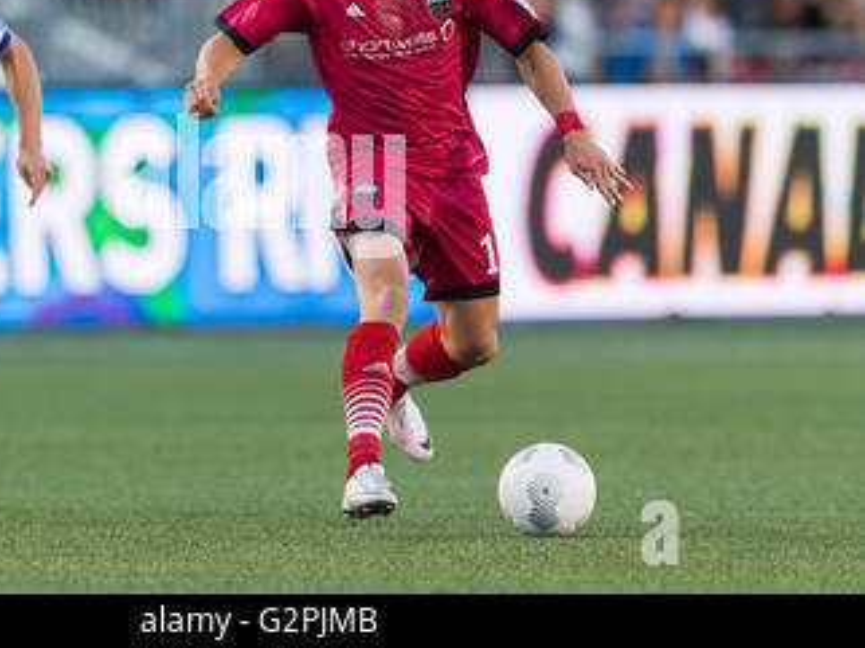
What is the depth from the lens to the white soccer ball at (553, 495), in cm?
1643.7
